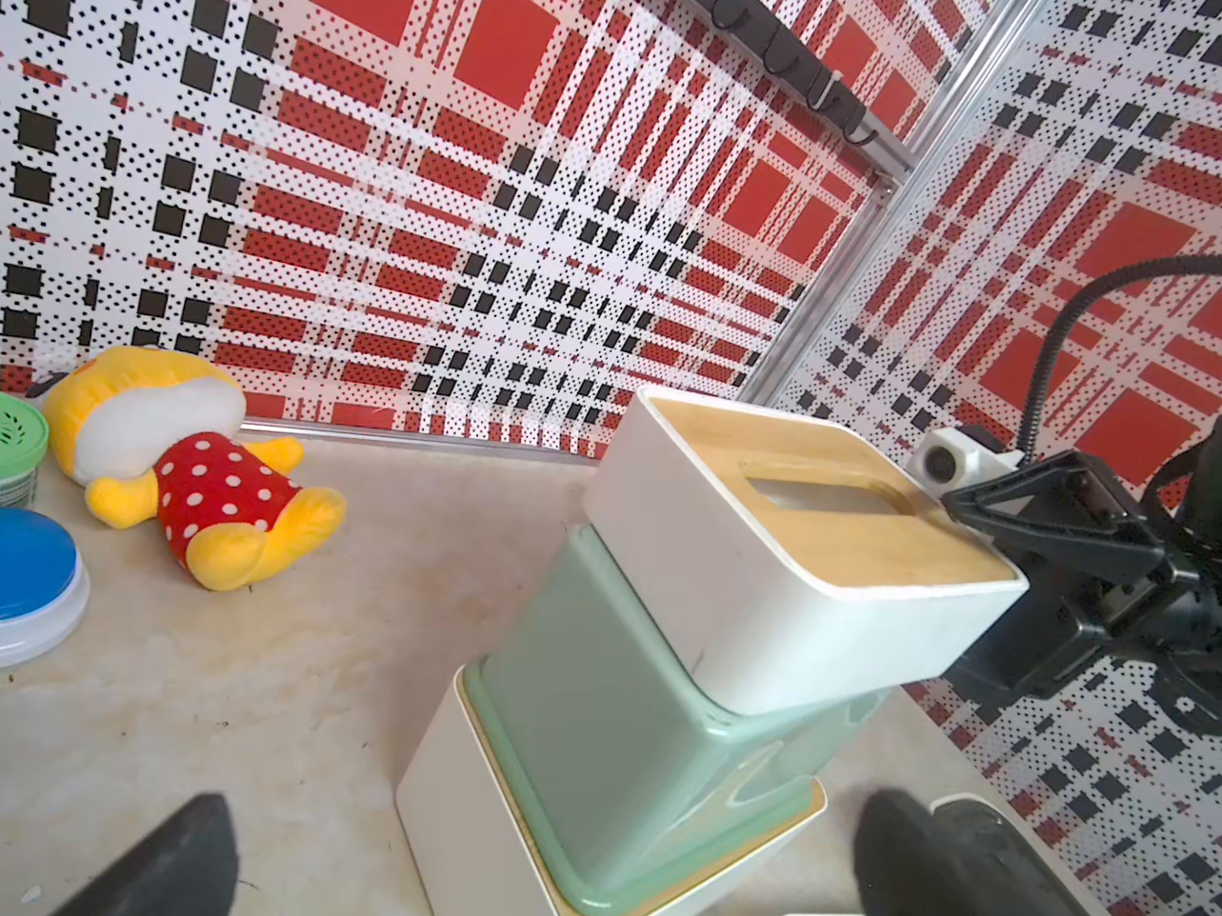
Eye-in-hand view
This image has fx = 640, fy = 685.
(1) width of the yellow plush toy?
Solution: About 10.5 cm.
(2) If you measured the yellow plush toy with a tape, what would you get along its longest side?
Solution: About 17.4 cm.
